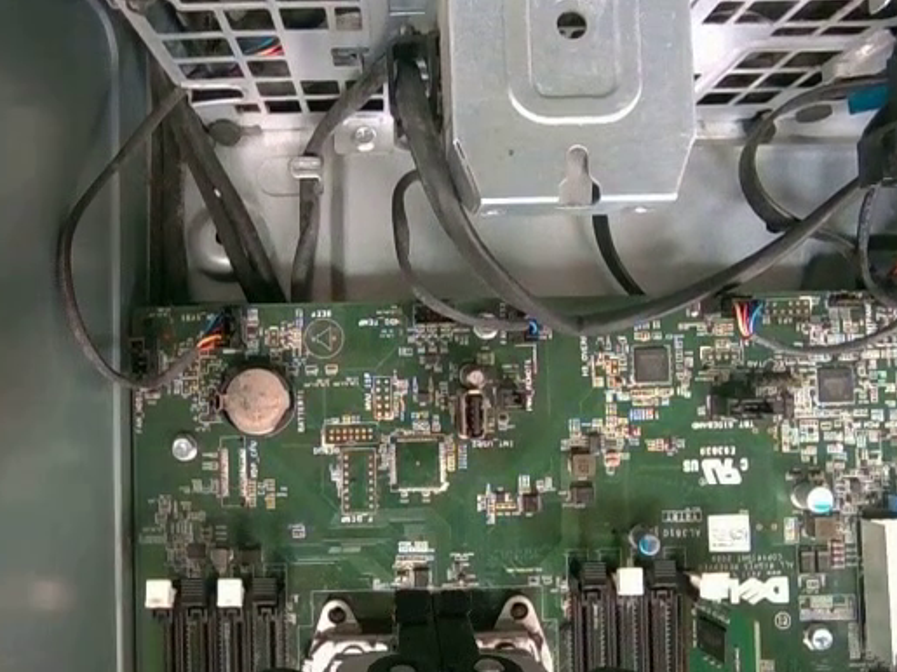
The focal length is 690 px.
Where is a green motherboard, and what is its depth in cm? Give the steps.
Pixel: (345, 450)
Edge pixels: (135, 513), (859, 533)
Apparent size = sqrt((859 - 135)**2 + (533 - 513)**2) = 724 px
Actual size ~ 22.6 cm
Depth = focal length * actual size / apparent size = 690 * 22.6 / 724 = 21.5 cm
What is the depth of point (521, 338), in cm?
21.6
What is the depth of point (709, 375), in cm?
21.6
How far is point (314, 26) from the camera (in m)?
0.170
